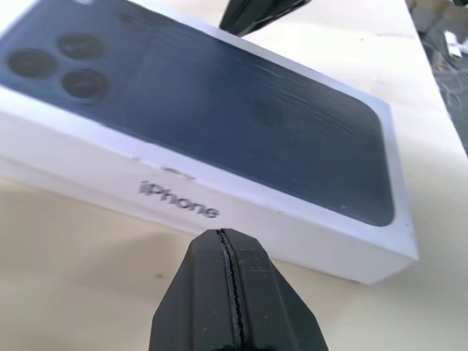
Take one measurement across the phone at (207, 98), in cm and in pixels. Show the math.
Physical size ≈ 15.0 cm
Edges: (16, 24), (387, 168)
Size in pixels = √((387 − 16)² + (168 − 24)²) = 398 px
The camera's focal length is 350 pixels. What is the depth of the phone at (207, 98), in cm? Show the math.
Depth = focal length × physical size ÷ size in pixels = 350 × 15.0 ÷ 398 = 13.2 cm
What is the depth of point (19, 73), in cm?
10.6
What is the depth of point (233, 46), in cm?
15.1
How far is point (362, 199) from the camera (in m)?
0.125
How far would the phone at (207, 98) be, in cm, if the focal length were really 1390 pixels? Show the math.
Depth = focal length × physical size ÷ size in pixels = 1390 × 15.0 ÷ 398 = 52.4 cm
